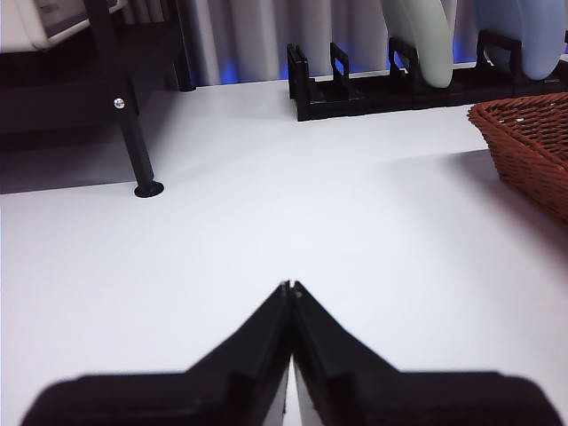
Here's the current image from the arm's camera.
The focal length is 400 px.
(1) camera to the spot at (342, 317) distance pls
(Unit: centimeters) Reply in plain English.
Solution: 25.8 cm from the camera.
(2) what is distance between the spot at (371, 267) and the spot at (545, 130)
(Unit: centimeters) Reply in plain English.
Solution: My estimate is 24.4 cm.
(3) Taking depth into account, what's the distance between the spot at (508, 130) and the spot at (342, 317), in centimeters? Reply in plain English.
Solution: 20.8 cm
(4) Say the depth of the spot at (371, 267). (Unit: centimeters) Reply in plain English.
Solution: 29.5 cm from the camera.
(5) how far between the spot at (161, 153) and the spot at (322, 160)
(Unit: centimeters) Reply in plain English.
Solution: roughly 19.5 cm
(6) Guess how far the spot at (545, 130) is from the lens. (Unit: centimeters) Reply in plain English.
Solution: Approximately 39.4 cm.
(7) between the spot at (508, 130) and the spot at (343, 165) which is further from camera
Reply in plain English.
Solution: Probably the spot at (343, 165).
